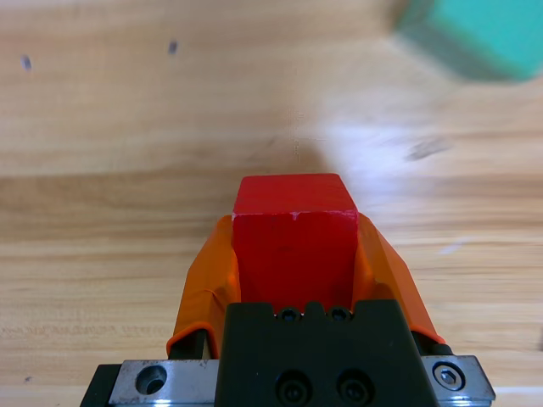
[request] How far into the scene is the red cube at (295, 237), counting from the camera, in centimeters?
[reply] 10.9 cm from the camera.
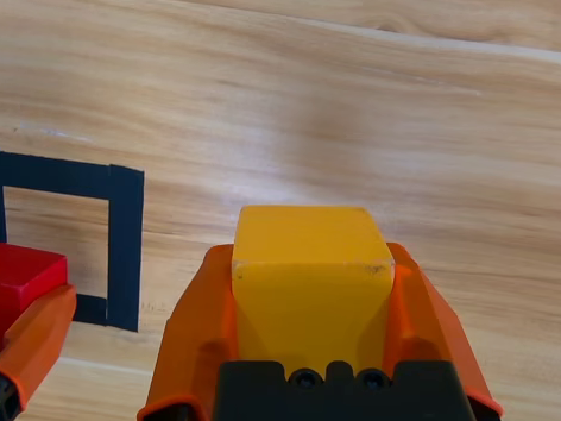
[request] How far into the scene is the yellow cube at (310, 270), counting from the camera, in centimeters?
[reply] 11.4 cm from the camera.
